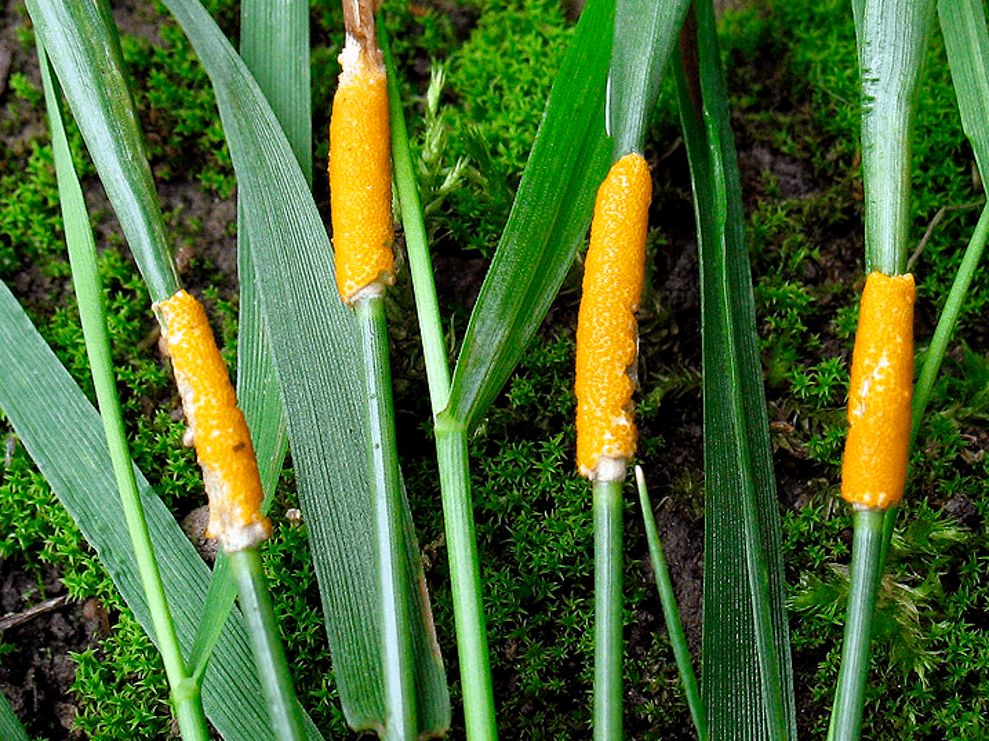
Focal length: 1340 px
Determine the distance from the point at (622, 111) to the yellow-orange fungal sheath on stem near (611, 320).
2.4 cm
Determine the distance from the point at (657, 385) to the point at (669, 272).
1.8 cm
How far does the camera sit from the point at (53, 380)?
15.9 cm
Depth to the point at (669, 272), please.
18.7 cm
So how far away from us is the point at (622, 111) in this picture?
15.0 cm
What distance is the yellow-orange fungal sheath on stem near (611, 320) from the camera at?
14.4 cm
